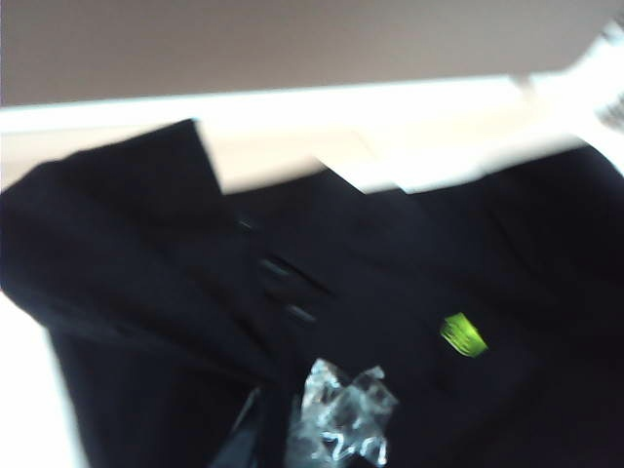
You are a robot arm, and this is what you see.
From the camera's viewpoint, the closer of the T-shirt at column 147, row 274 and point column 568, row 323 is the T-shirt at column 147, row 274.
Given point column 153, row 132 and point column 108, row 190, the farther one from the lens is point column 153, row 132.
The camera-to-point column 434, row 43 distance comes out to 50.0 cm.
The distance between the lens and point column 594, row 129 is 65.4 cm.
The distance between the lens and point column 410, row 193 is 43.1 cm.
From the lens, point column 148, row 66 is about 35.6 cm away.
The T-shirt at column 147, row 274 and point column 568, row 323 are 32.8 cm apart.
